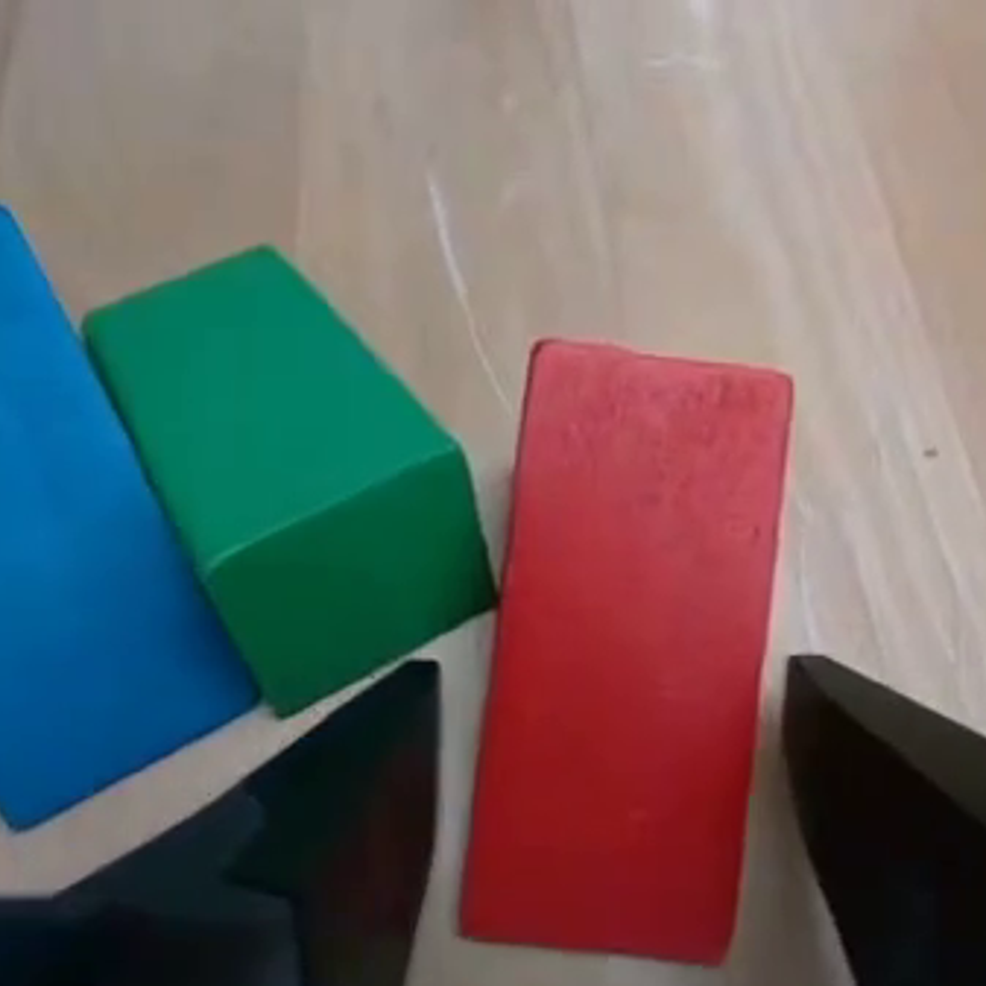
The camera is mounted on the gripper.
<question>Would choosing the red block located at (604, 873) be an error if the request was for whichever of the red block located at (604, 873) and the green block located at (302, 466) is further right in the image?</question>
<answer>No.</answer>
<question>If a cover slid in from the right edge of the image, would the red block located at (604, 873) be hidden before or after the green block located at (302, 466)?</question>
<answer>Before.</answer>
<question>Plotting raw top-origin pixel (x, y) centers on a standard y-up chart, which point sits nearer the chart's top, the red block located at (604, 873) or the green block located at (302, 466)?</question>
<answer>The red block.</answer>
